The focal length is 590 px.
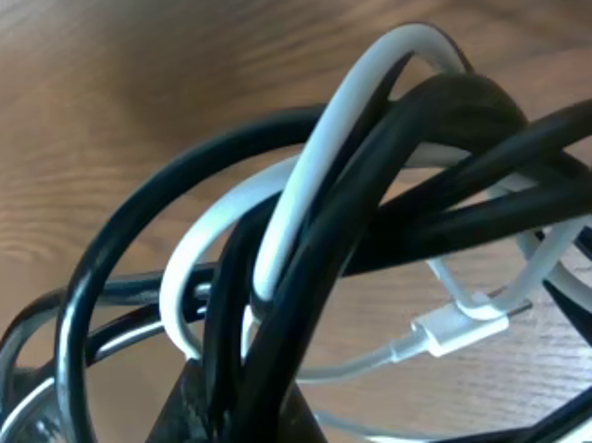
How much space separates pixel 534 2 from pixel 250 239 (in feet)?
0.458

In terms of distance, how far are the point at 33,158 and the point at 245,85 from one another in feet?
0.928

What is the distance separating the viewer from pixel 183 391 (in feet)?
0.263

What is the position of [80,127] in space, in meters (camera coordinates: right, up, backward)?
(-0.154, 0.067, -0.401)

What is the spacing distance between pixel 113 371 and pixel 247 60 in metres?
0.294

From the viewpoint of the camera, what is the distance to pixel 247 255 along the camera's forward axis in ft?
0.283

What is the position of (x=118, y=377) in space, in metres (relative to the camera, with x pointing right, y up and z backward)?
(-0.139, -0.121, -0.449)

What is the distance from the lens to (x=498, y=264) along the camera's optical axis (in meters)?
0.214

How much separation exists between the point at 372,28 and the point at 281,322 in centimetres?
17.0

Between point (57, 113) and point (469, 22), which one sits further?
point (57, 113)

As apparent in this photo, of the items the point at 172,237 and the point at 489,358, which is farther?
the point at 172,237

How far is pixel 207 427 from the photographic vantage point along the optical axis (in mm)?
74

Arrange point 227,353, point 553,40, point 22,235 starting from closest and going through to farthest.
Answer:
point 227,353, point 553,40, point 22,235

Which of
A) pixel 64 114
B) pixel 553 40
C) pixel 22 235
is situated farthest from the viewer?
pixel 22 235

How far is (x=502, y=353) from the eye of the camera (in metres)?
0.217

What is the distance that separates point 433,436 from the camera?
9.71 inches

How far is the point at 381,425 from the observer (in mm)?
266

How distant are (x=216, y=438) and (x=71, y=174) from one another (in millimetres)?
394

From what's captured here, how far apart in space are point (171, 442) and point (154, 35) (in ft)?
0.941

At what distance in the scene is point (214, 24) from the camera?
279 millimetres

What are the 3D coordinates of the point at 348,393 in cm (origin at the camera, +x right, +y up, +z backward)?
(2.3, -7.8, -27.6)

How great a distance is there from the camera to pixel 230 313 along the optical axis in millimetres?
85

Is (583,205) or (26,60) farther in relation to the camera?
(26,60)
